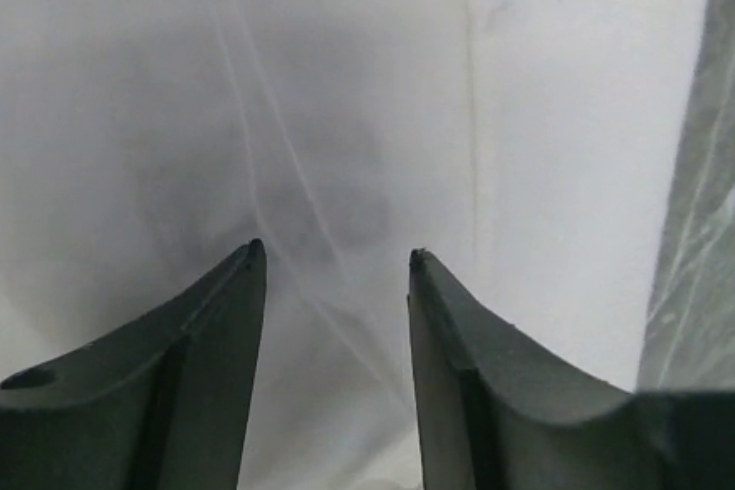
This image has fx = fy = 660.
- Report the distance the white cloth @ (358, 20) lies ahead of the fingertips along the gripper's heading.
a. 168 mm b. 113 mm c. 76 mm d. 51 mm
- d
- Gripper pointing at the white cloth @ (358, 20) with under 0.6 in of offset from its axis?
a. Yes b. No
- b
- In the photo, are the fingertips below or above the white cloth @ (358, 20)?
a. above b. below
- b
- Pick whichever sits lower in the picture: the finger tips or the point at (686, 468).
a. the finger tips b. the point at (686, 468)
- b
